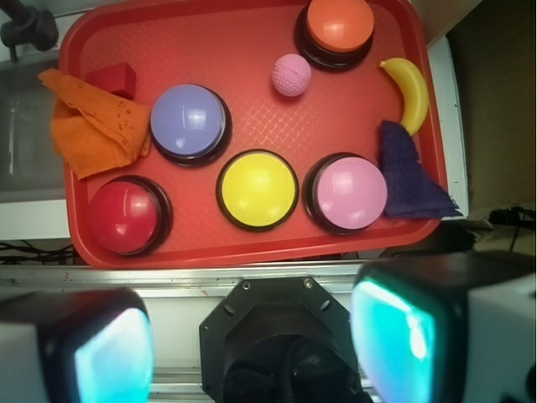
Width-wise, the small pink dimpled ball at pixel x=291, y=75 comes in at 4.1 cm.
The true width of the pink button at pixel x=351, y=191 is 7.2 cm.
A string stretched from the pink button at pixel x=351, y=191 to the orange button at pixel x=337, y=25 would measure 17.0 cm.
